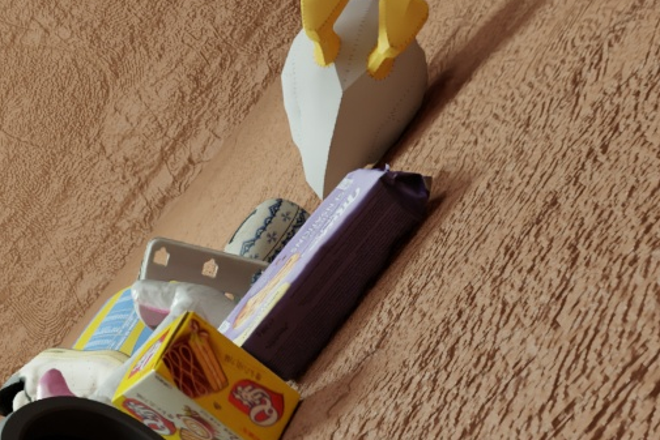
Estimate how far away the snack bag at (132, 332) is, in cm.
135.1
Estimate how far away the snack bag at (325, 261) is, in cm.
93.2
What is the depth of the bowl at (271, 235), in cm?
125.0
